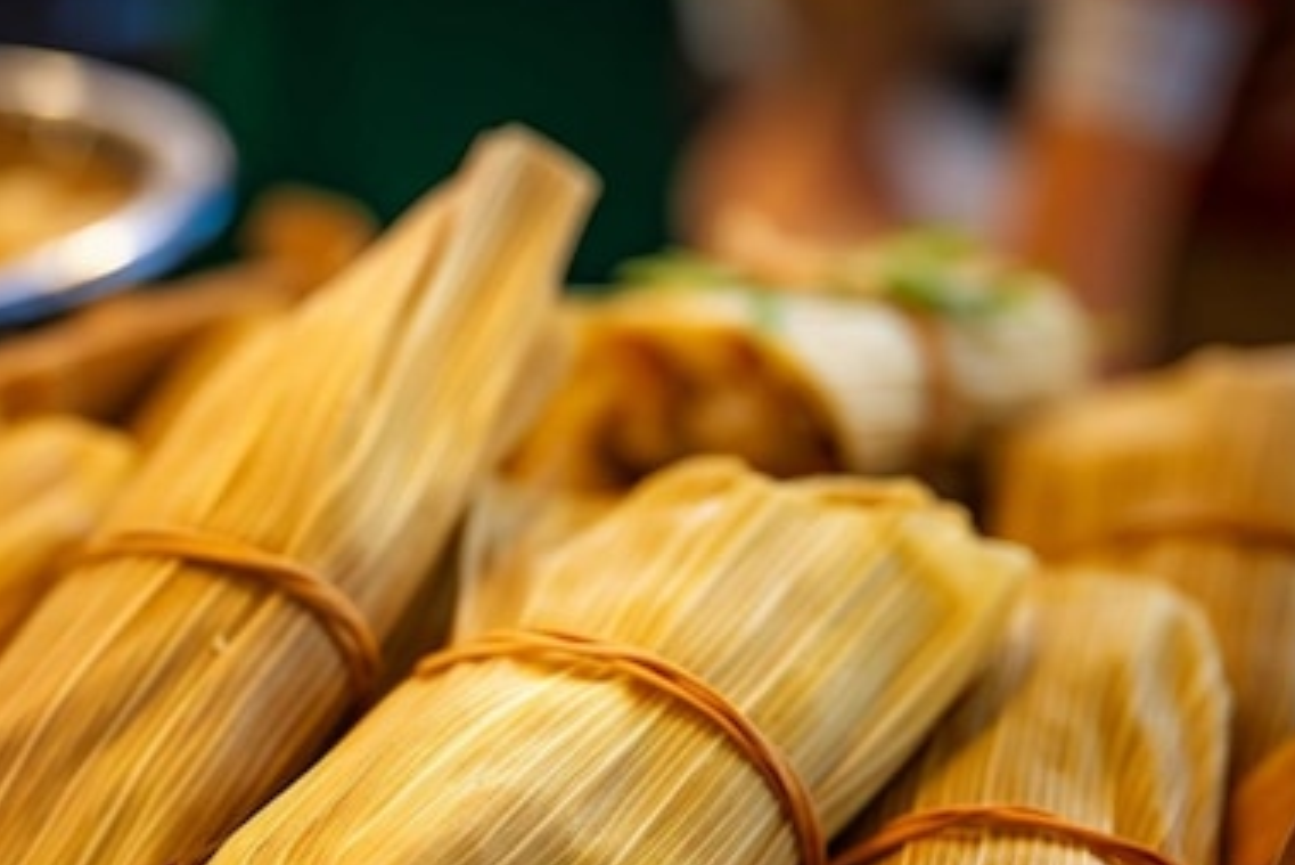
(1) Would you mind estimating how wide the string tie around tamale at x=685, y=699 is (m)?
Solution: 0.004
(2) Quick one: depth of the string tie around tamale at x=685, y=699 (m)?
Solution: 0.405
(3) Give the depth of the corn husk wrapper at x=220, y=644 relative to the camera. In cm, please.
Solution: 42.4
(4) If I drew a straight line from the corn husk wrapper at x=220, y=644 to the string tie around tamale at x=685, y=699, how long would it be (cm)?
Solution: 6.8
